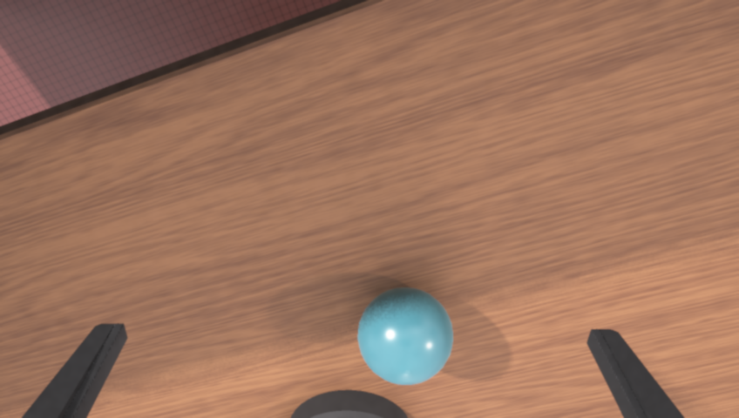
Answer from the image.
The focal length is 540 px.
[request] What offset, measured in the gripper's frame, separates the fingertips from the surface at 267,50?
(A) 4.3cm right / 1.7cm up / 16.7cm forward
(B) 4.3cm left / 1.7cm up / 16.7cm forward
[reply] B
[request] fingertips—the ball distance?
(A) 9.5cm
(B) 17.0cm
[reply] B
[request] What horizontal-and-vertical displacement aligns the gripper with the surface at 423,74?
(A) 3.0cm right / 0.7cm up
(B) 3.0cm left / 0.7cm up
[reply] A
